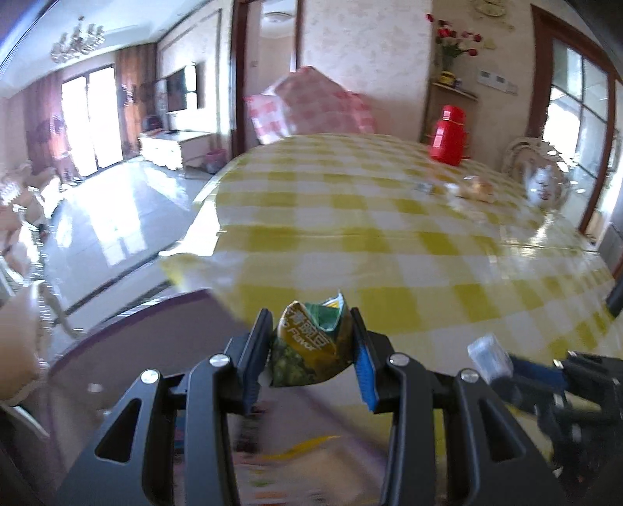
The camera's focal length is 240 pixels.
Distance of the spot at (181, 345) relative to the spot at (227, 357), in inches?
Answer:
~5.7 in.
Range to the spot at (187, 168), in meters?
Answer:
~2.707 m.
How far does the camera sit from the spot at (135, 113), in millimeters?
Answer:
~2993 mm.
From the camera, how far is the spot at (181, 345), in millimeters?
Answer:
~186 mm.
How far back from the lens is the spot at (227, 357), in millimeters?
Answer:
~79 mm.
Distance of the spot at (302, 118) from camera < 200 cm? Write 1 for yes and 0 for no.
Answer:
1
